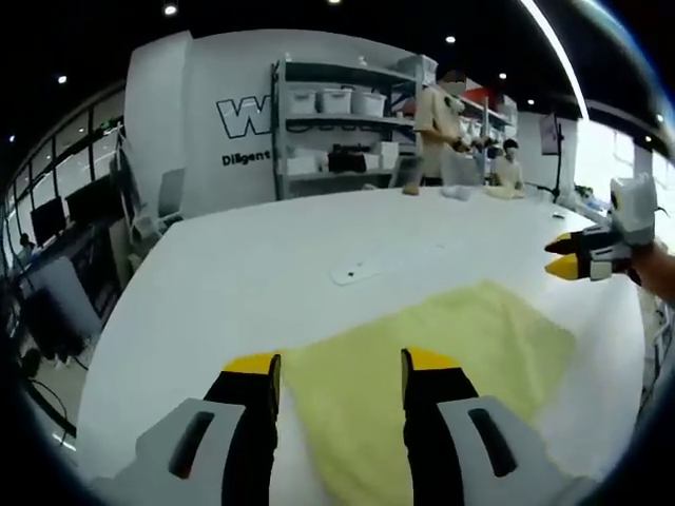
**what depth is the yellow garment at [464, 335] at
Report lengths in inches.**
9.1 in.

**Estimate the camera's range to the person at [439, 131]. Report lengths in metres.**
1.245 m.

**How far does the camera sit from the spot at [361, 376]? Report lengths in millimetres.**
197 mm.

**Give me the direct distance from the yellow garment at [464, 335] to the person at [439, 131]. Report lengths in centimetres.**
145.7 cm.

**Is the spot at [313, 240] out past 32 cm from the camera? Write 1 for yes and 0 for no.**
1

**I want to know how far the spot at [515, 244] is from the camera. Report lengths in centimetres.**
48.1 cm.

